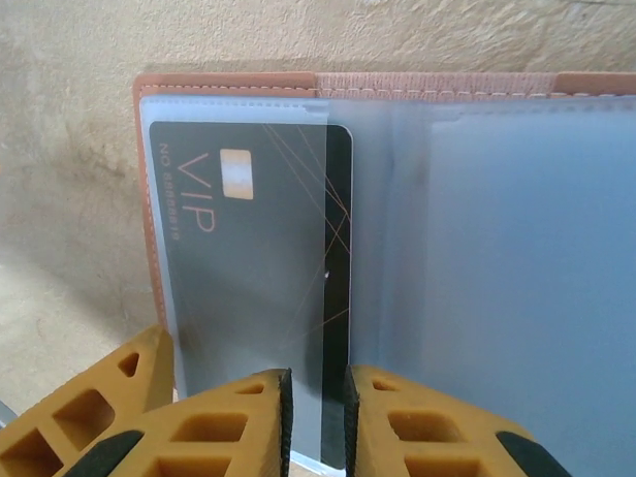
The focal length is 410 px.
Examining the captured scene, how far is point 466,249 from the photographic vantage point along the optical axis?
0.255 feet

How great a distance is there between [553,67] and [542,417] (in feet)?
0.217

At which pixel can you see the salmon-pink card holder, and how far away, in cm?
[236,84], 9.8 cm

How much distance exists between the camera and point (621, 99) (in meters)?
0.062

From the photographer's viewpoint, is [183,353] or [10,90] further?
[10,90]

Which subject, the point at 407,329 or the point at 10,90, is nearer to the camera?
the point at 407,329

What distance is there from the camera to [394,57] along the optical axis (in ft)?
0.259

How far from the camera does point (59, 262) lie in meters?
0.168

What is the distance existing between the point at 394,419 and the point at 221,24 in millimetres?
94

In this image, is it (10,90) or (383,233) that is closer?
(383,233)

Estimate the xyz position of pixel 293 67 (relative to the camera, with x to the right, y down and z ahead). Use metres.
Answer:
(-0.005, -0.038, 0.090)

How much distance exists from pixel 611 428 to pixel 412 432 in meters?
0.037

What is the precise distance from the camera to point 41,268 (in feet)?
0.582

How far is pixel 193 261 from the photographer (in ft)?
0.354

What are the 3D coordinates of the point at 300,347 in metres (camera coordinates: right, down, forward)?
(-0.004, 0.027, 0.100)

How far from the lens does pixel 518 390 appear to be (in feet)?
0.271

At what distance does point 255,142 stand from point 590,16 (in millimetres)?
62

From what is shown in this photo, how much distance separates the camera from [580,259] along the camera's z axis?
6.8 centimetres

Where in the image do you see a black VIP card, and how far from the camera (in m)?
(247, 251), 0.098 m
